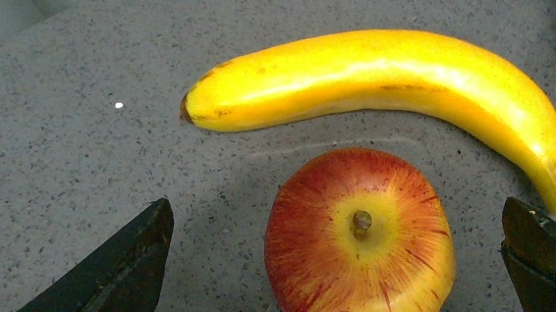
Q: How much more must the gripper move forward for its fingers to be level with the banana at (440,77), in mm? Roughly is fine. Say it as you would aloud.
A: Ninety-six millimetres.
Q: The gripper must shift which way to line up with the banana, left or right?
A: Right.
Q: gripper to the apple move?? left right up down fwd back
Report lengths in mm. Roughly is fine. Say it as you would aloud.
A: Right: twelve millimetres, down: twenty-nine millimetres, forward: nine millimetres.
